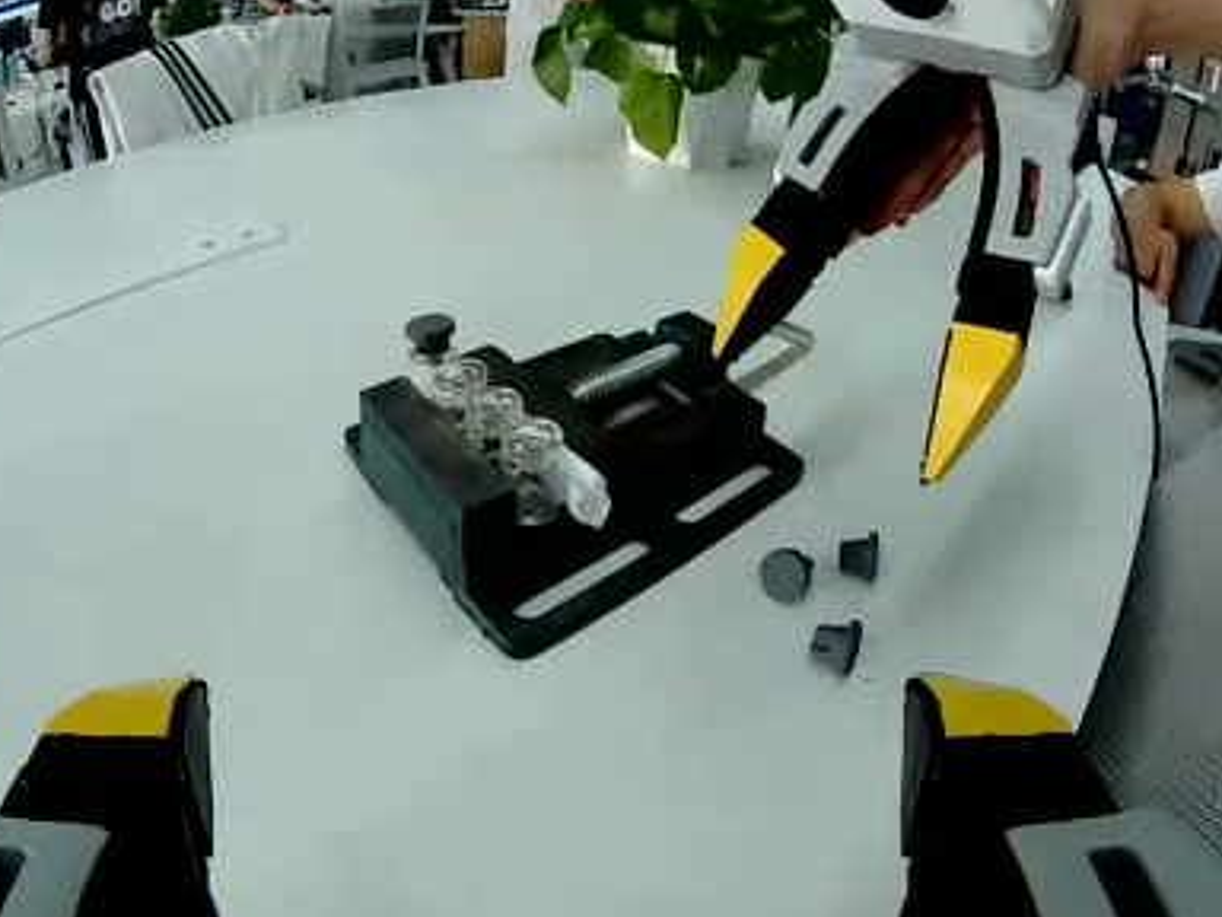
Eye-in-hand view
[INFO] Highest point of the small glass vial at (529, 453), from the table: 5.1 cm
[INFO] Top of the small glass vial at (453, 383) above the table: 5.1 cm
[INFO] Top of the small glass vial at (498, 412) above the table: 5.0 cm
